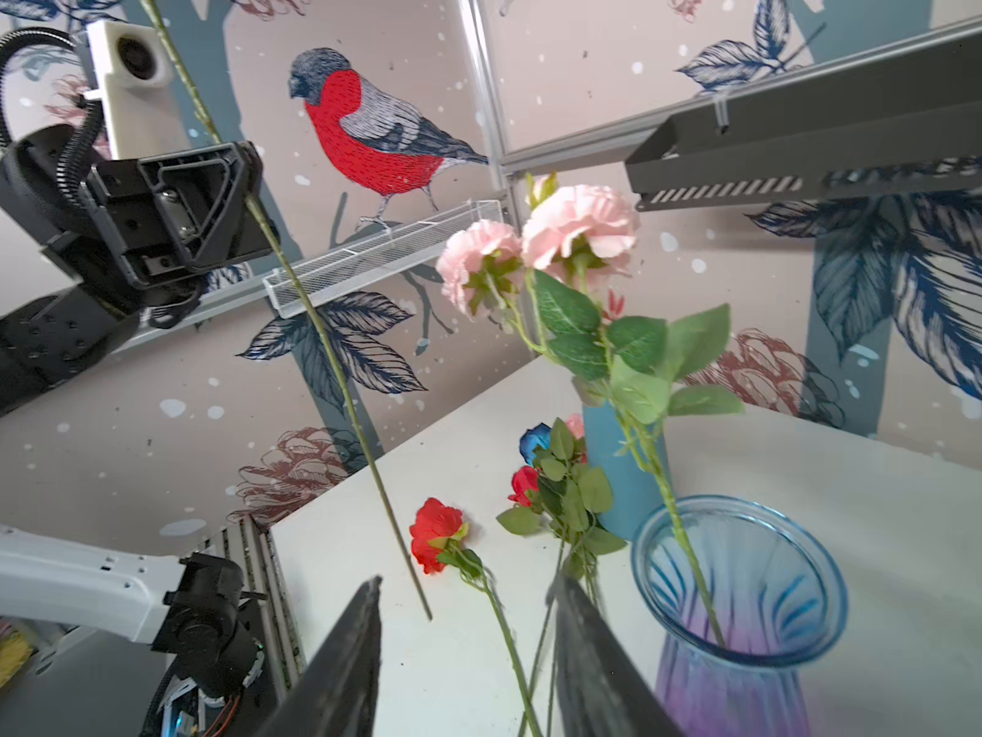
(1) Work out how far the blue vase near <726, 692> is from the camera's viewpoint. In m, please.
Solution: That's 0.235 m.
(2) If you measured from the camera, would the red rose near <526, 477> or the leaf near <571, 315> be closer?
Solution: Pretty sure it's the leaf.
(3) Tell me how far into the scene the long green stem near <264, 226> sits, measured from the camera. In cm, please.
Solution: The camera is 27.7 cm from the long green stem near <264, 226>.
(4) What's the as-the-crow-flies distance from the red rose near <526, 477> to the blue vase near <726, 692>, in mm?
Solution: roughly 368 mm
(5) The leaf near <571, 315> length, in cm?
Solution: I make the leaf near <571, 315> about 3.9 cm.
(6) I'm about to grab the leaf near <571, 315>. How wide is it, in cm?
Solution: About 2.8 cm across.
